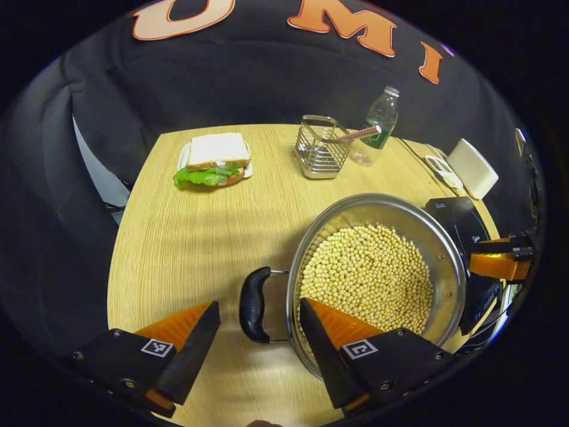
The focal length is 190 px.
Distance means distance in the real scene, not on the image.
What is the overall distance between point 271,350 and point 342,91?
0.72 m

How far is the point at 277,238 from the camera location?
0.862 ft

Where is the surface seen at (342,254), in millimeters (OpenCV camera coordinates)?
(80, 62, 247)

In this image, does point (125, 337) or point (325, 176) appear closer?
point (125, 337)

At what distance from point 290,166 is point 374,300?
30.5 centimetres

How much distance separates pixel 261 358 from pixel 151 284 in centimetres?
17.4

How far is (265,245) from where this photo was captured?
253mm

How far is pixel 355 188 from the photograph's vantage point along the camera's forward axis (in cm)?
35.7

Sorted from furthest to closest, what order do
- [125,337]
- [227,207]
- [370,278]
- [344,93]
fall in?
[344,93], [227,207], [370,278], [125,337]

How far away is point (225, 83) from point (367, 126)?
404 millimetres

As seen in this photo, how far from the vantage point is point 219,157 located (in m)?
0.28

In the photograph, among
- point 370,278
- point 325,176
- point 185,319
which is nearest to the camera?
point 185,319

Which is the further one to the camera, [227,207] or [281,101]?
[281,101]

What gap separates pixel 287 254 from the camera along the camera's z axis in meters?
0.25

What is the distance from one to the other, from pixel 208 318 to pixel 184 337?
36mm

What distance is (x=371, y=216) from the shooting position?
257mm

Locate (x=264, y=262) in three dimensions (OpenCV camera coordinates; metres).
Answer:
(-0.025, 0.072, 0.237)

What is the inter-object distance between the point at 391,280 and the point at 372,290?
4.2cm

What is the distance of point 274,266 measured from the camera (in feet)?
0.77

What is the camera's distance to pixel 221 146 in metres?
0.31

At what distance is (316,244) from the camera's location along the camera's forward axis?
0.734 ft

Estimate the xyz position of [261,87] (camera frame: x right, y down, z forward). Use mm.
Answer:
(-50, -420, 439)

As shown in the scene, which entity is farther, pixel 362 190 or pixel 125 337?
pixel 362 190
